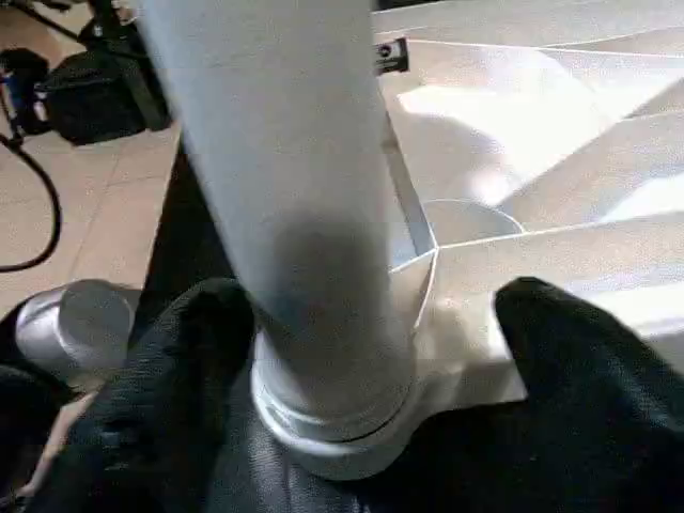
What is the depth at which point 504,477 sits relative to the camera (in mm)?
143

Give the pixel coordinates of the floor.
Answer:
(96, 203)

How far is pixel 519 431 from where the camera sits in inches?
6.00

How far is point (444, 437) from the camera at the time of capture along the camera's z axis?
0.503ft

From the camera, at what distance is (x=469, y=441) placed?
0.152 meters

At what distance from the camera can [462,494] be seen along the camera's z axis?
140 mm
